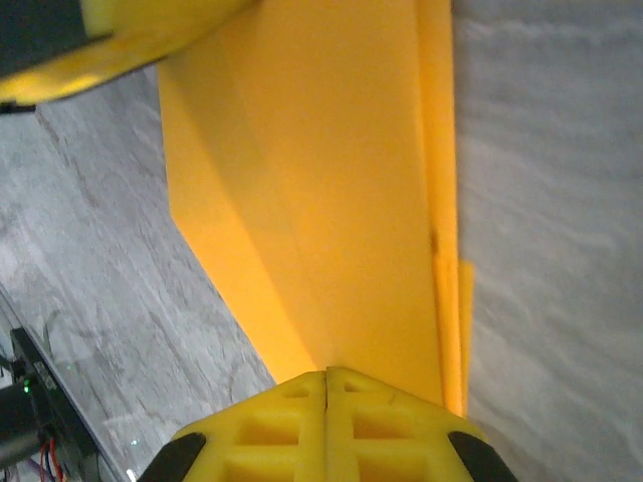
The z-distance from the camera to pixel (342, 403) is 0.073 metres.
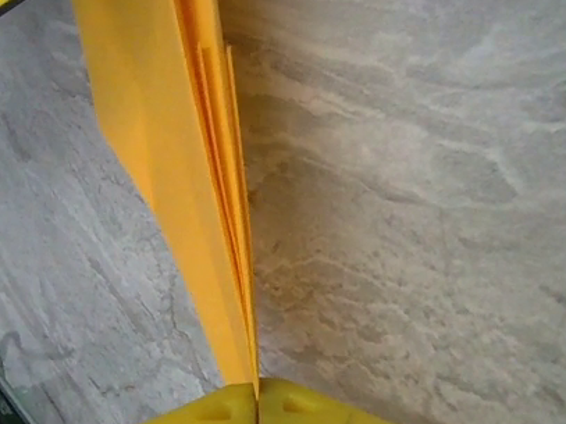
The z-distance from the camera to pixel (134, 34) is 0.129 metres.
